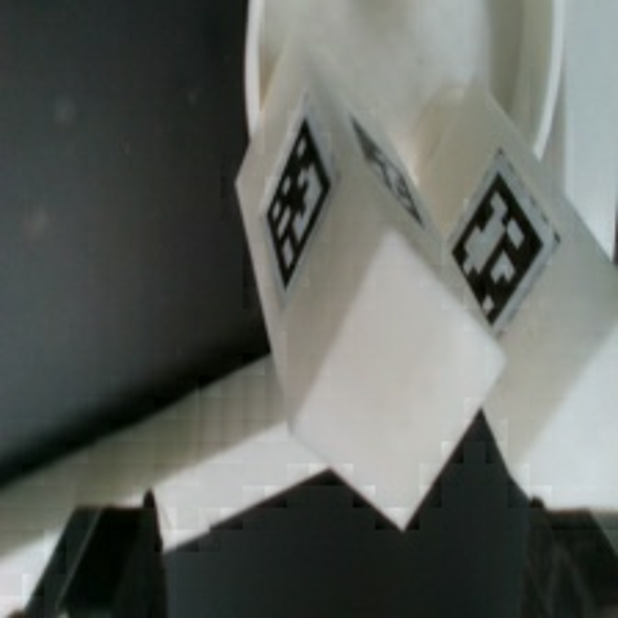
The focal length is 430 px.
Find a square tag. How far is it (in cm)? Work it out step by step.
Position in the image: (503, 244)
Edges: (462, 221), (541, 266)
Apparent size = sqrt((541 - 462)^2 + (266 - 221)^2) = 91 px
Physical size ≈ 2.5 cm
Distance = focal length * physical size / apparent size = 430 * 2.5 / 91 = 11.8 cm
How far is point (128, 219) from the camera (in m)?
0.175
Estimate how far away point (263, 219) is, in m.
0.123
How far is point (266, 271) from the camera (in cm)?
11.7
